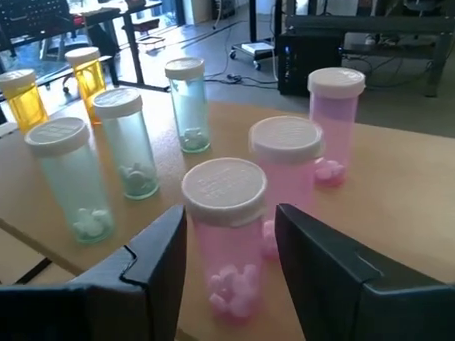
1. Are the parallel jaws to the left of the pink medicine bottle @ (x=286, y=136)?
yes
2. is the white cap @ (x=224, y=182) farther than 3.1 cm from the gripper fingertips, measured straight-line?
no
